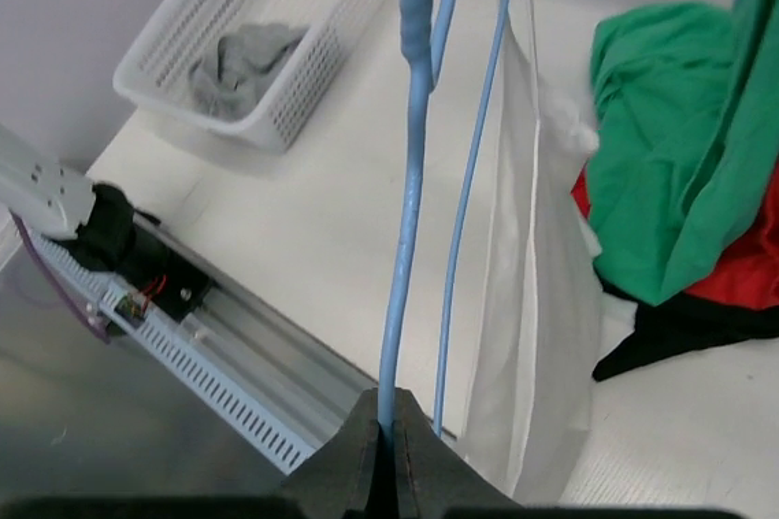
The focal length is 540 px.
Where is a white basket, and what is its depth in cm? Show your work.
Location: (185, 26)
Edges: (114, 75), (333, 75)
Apparent span = 333 - 114 = 219 px
True span: about 27.9 cm
Depth = focal length * true span / apparent span = 540 * 27.9 / 219 = 68.8 cm
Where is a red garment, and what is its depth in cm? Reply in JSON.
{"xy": [753, 275], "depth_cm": 41.2}
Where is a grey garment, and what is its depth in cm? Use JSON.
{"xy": [230, 80], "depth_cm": 67.3}
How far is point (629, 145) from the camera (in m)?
0.480
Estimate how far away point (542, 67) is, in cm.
61.2
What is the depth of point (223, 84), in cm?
67.3
